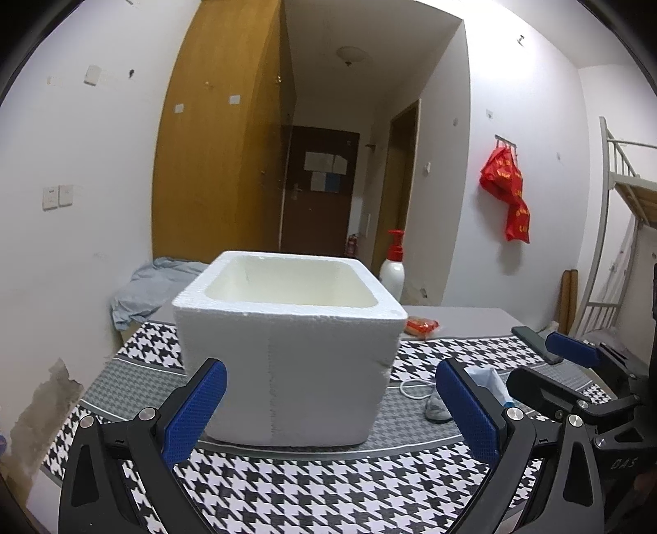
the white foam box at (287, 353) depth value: 0.6 ft
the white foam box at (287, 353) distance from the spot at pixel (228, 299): 0.4 ft
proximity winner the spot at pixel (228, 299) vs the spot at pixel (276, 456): the spot at pixel (276, 456)
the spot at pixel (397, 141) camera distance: 8.1 ft
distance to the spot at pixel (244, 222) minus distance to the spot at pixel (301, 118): -5.6 ft
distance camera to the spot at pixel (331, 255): 13.2 ft
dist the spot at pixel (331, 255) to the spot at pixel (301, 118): 7.4 ft
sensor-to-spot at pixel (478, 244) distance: 4.5 ft
